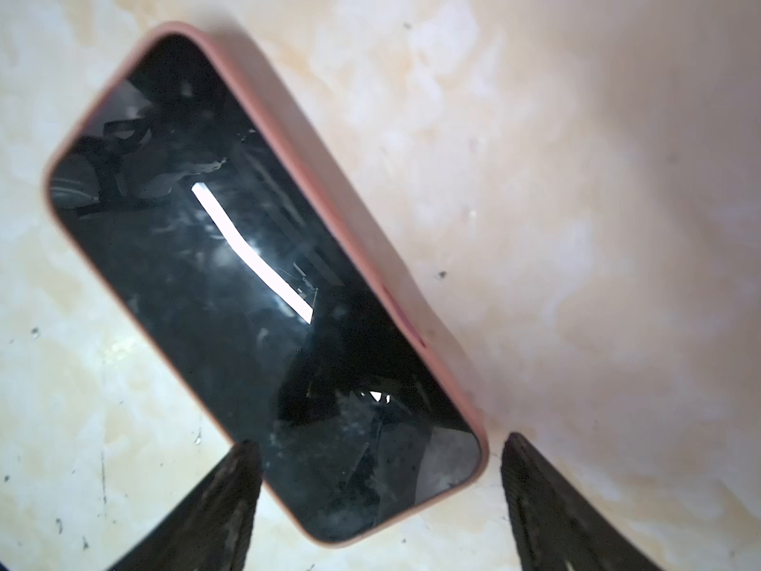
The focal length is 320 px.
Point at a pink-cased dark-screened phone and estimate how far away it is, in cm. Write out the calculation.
Position in the image: (193, 189)
Edges: (115, 74), (415, 509)
Span in pixels = sqrt((415 - 115)^2 + (509 - 74)^2) = 528 px
Physical span ≈ 15.2 cm
Distance = focal length * physical span / span in pixels = 320 * 15.2 / 528 = 9.2 cm
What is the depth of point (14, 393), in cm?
13.3
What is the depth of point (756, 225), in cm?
8.2
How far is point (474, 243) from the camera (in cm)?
9.3
